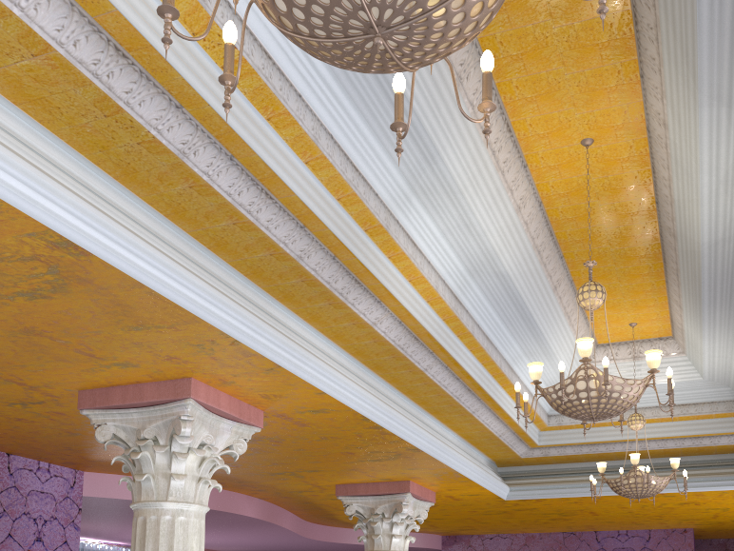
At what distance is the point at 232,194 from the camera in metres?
4.82

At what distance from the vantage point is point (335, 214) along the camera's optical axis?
17.8 ft

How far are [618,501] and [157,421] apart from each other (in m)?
7.87

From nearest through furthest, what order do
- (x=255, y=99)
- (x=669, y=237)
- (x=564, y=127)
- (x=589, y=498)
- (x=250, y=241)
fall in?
(x=255, y=99) → (x=250, y=241) → (x=564, y=127) → (x=669, y=237) → (x=589, y=498)

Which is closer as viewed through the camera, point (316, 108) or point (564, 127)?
point (316, 108)

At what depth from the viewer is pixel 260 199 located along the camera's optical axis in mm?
4954

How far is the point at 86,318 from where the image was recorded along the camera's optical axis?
16.3ft

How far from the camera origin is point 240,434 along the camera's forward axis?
6.69 metres

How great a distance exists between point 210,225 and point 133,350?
1.06 meters

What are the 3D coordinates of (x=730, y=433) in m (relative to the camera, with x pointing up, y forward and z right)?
(-1.96, 10.22, 4.68)

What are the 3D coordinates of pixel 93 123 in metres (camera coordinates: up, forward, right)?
(0.68, 4.21, -1.28)

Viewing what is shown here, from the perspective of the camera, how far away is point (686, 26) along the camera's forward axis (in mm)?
4636

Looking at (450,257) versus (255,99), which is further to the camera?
(450,257)

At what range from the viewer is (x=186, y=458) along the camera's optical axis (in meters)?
6.07

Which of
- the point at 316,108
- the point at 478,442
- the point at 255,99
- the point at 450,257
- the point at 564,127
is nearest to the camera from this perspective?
the point at 255,99

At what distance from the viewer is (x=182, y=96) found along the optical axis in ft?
13.7

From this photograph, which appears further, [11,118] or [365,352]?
[365,352]

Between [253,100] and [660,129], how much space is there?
293 cm

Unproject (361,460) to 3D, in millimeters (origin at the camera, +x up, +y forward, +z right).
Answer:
(-1994, 8856, -64)

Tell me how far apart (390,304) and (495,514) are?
7.79 meters

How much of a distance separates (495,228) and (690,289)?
238 cm

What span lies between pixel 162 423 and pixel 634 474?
5238 millimetres

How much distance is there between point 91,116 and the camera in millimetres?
4155
